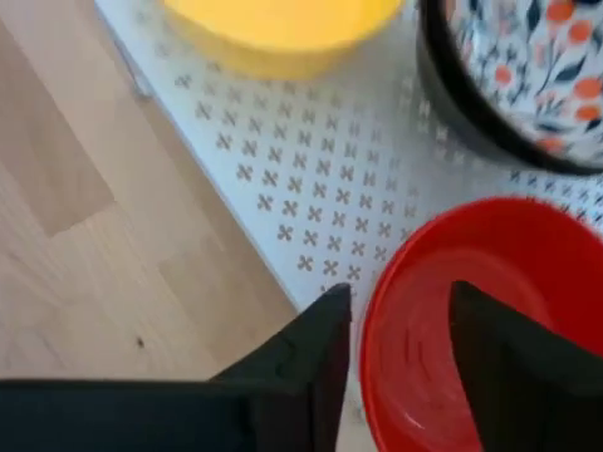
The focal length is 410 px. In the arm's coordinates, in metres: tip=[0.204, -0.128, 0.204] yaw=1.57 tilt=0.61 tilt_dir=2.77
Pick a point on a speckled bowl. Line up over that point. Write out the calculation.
Speckled bowl: at (562, 69)
Where the gripper would land: (302, 307)
Gap right in the picture ≈ 0.104 m
Gap up in the picture ≈ 0.114 m
Picture right, in the arm's axes = (cos(yaw), sin(yaw)) = (cos(1.57), sin(1.57)) = (0.001, 1.000)
Picture up, in the arm's axes = (-sin(yaw), cos(yaw)) = (-1.000, 0.001)
Move = gap right × picture right + gap up × picture up = 0.104 × (0.001, 1.000) + 0.114 × (-1.000, 0.001) = (-0.114, 0.104) m
Goal = tip + move = (0.204, -0.128) + (-0.114, 0.104) = (0.090, -0.024) m
Length of the move = √((-0.114)² + 0.104²) = 0.154 m
Already lined up (within 0.02 m)? 0.154 ≥ 0.02, so no
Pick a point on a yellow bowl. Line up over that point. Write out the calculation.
Yellow bowl: at (273, 25)
Where the gripper would land: (302, 307)
Gap right in the picture ≈ -0.036 m
Gap up in the picture ≈ 0.094 m
Picture right, in the arm's axes = (cos(yaw), sin(yaw)) = (cos(1.57), sin(1.57)) = (0.001, 1.000)
Picture up, in the arm's axes = (-sin(yaw), cos(yaw)) = (-1.000, 0.001)
Move = gap right × picture right + gap up × picture up = -0.036 × (0.001, 1.000) + 0.094 × (-1.000, 0.001) = (-0.094, -0.036) m
Goal = tip + move = (0.204, -0.128) + (-0.094, -0.036) = (0.110, -0.164) m
Length of the move = √((-0.094)² + (-0.036)²) = 0.101 m
Already lined up (within 0.02 m)? 0.101 ≥ 0.02, so no
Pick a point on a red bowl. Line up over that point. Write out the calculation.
Red bowl: at (534, 270)
Where the gripper would land: (302, 307)
Gap right in the picture ≈ 0.088 m
Gap up in the picture ≈ 0.016 m
Picture right, in the arm's axes = (cos(yaw), sin(yaw)) = (cos(1.57), sin(1.57)) = (0.001, 1.000)
Picture up, in the arm's axes = (-sin(yaw), cos(yaw)) = (-1.000, 0.001)
Move = gap right × picture right + gap up × picture up = 0.088 × (0.001, 1.000) + 0.016 × (-1.000, 0.001) = (-0.016, 0.088) m
Goal = tip + move = (0.204, -0.128) + (-0.016, 0.088) = (0.188, -0.040) m
Length of the move = √((-0.016)² + 0.088²) = 0.089 m
Already lined up (within 0.02 m)? 0.089 ≥ 0.02, so no
